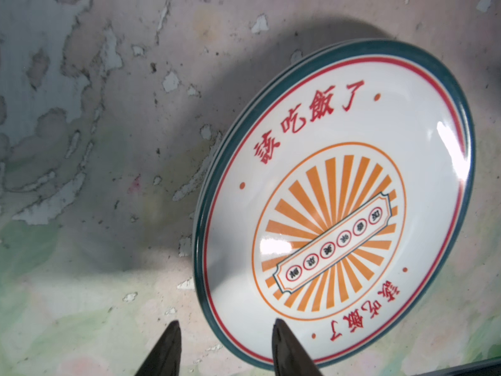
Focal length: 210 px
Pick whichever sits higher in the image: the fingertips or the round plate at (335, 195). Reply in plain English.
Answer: In the image, the round plate at (335, 195) appears higher than the fingertips.
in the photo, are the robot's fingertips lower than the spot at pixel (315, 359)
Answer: No.
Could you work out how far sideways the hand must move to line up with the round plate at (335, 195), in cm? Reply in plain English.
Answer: The horizontal offset in the image from the tool tip to the round plate at (335, 195) is 6.3 cm right.
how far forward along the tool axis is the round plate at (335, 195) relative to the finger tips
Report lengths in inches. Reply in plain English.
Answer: The axial distance from the jaws to the round plate at (335, 195) is 2.0 in.
